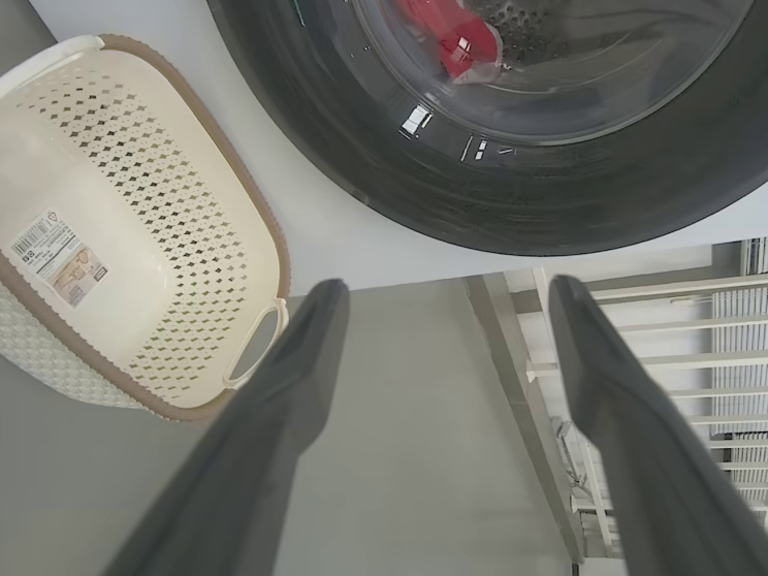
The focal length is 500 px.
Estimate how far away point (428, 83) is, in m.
0.438
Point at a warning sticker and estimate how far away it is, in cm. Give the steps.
Pixel: (59, 258)
Edge pixels: (29, 226), (90, 289)
Apparent size = √((90 − 29)² + (289 − 226)²) = 88 px
Physical size ≈ 7.6 cm
Distance from the camera = focal length × physical size / apparent size = 500 × 7.6 / 88 = 43.2 cm
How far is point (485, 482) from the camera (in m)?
1.579
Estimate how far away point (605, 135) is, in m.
0.404
